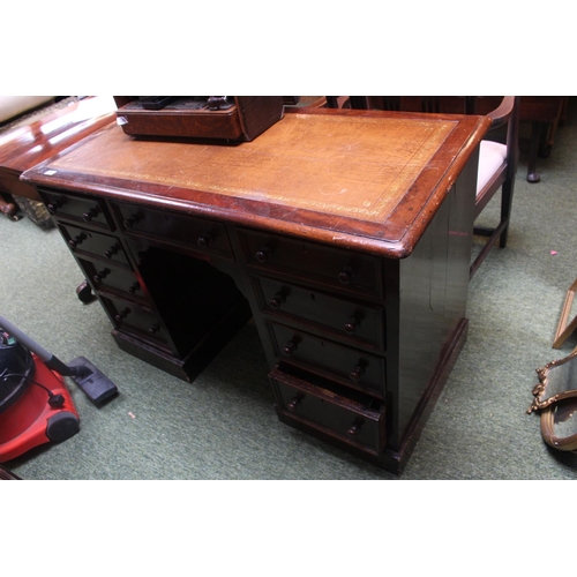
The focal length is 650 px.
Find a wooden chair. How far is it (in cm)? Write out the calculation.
Position in the image: (488, 154)
Edges: (329, 96), (511, 190)
Size in pixels = √((511 − 329)² + (190 − 96)²) = 205 px
Real size ≈ 67.7 cm
Distance from the camera = focal length × real size ÷ size in pixels = 650 × 67.7 ÷ 205 = 214.7 cm
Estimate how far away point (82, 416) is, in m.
2.12
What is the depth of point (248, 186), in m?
1.50
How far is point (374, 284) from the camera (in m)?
1.38
